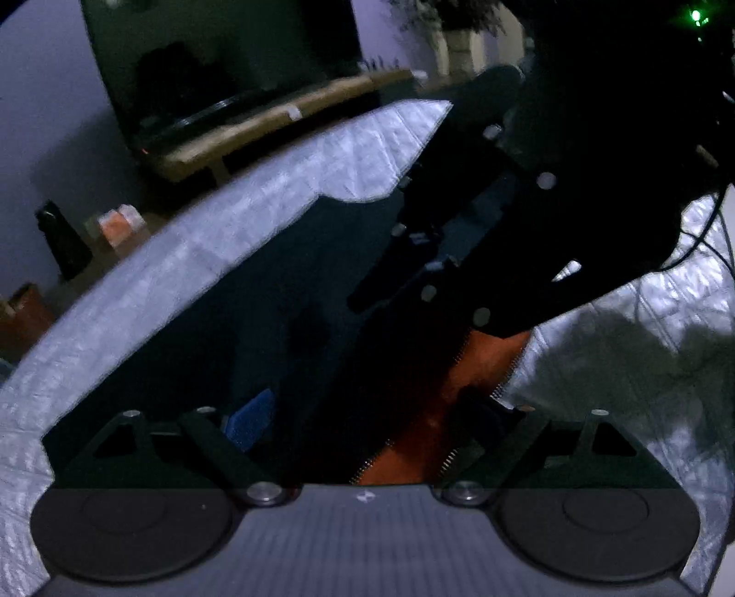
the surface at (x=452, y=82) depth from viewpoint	144.7 cm
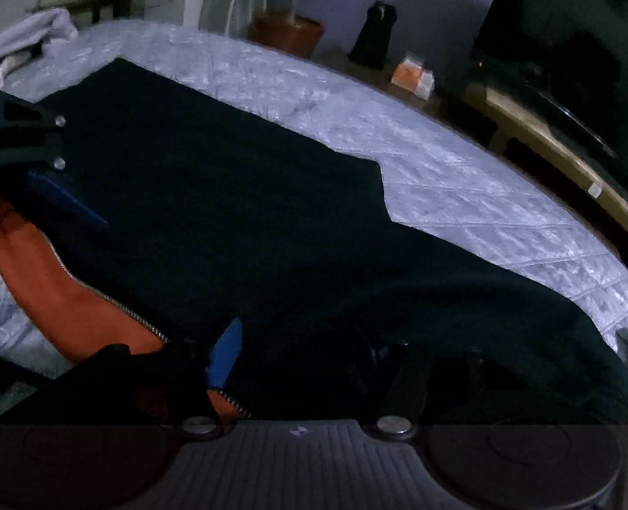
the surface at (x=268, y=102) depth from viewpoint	31.6 cm
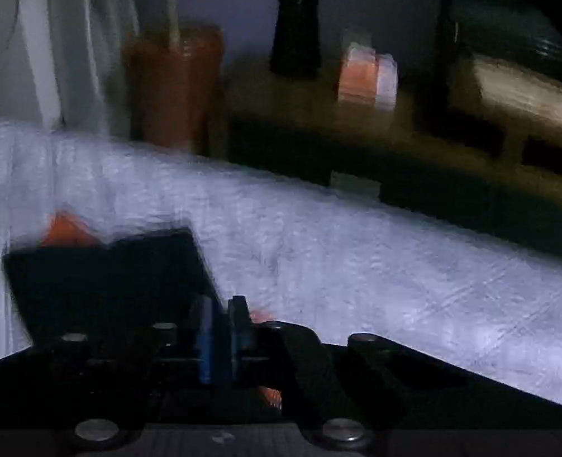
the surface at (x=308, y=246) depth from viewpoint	35.6 cm
